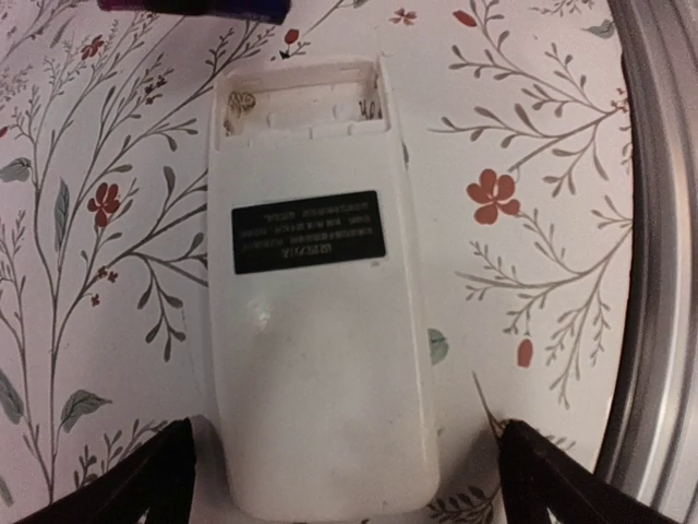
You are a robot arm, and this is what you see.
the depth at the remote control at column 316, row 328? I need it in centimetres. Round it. 8 centimetres
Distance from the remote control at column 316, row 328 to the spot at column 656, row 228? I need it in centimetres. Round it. 13 centimetres
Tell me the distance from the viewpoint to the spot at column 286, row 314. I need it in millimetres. 86 millimetres
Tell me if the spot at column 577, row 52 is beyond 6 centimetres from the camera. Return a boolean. true
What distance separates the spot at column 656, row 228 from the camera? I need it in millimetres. 107 millimetres
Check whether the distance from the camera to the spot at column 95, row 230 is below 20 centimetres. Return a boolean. true
